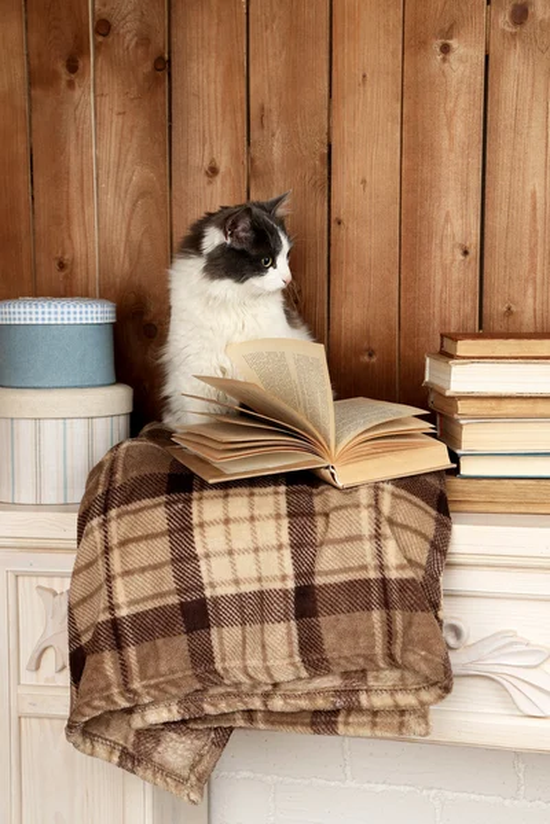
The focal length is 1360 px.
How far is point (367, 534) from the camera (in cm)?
155.7
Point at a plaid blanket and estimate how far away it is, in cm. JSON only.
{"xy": [248, 611], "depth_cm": 155.5}
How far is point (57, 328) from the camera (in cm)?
180.9
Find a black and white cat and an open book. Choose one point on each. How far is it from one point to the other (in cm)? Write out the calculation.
Black and white cat: at (226, 300), depth ≈ 181.9 cm
Open book: at (301, 425), depth ≈ 159.7 cm
Difference across the image ≈ 19.2 cm
Depth difference = 181.9 − 159.7 = 22.2 cm
Total distance = √(difference across the image² + depth difference²) = √(19.2² + 22.2²) = 29.4 cm
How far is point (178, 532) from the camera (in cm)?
157.7
